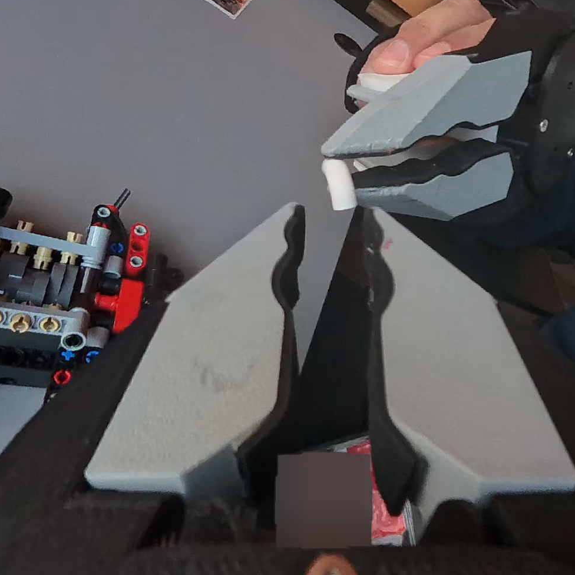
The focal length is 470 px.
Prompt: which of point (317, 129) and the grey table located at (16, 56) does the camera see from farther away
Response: point (317, 129)

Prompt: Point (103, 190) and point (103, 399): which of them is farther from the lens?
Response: point (103, 190)

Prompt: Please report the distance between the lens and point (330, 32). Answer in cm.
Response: 46.1 cm

